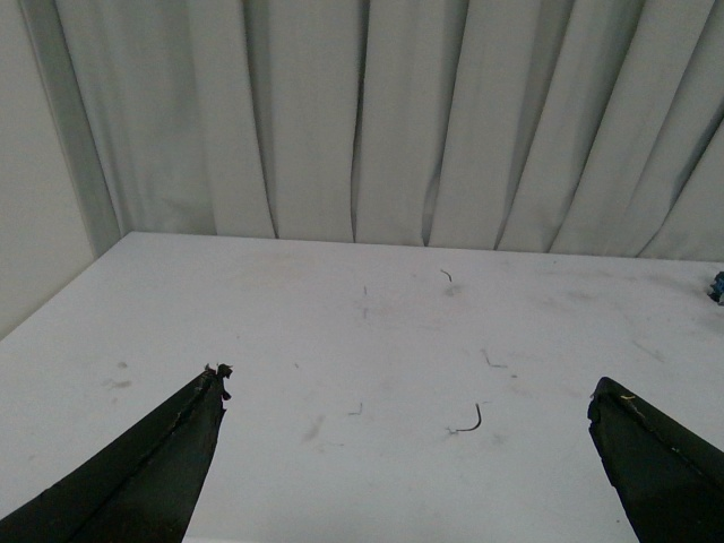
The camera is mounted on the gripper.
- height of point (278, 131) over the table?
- 7.0 inches
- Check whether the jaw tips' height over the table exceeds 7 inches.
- Yes
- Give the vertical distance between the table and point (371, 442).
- 0.0 inches
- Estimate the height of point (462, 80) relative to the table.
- 10.0 inches
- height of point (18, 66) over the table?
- 10.1 inches
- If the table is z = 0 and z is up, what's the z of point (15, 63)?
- 10.3 inches
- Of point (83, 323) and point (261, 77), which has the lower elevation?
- Point (83, 323)
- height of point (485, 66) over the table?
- 10.7 inches
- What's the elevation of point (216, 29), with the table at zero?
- 11.8 inches
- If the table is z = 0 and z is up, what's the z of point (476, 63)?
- 10.8 inches
